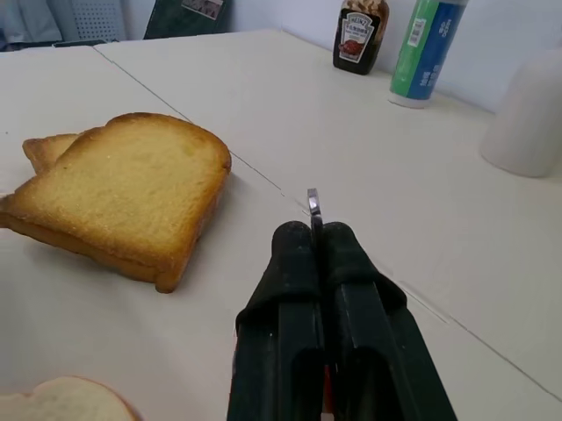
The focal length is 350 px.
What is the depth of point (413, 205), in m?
0.315
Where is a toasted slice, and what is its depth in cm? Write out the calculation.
Pixel: (126, 201)
Edges: (59, 159), (205, 219)
Size in pixels = sqrt((205 - 59)^2 + (219 - 159)^2) = 158 px
Real size ≈ 10.8 cm
Distance from the camera = focal length * real size / size in pixels = 350 * 10.8 / 158 = 23.9 cm
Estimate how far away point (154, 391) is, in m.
0.166
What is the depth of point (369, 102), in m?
0.500
